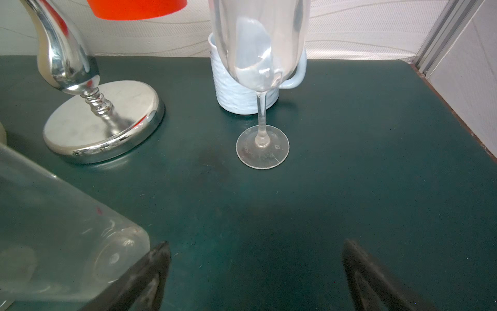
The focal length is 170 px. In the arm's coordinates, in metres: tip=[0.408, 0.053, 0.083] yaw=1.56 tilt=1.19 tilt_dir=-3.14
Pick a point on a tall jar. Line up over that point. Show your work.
Tall jar: at (67, 242)
Where the gripper would land: (257, 275)
Offset right in the picture ≈ -0.185 m
Offset up in the picture ≈ 0.023 m
Picture right, in the arm's axes = (cos(yaw), sin(yaw)) = (cos(1.56), sin(1.56)) = (0.011, 1.000)
Picture up, in the arm's axes = (-sin(yaw), cos(yaw)) = (-1.000, 0.011)
Move = offset right · picture right + offset up · picture up = -0.185 · (0.011, 1.000) + 0.023 · (-1.000, 0.011) = (-0.025, -0.185) m
New position = tip + move = (0.408, 0.053) + (-0.025, -0.185) = (0.383, -0.132) m
Distance to move = √((-0.025)² + (-0.185)²) = 0.187 m
Already lined up (within 0.02 m)? 0.187 ≥ 0.02, so no
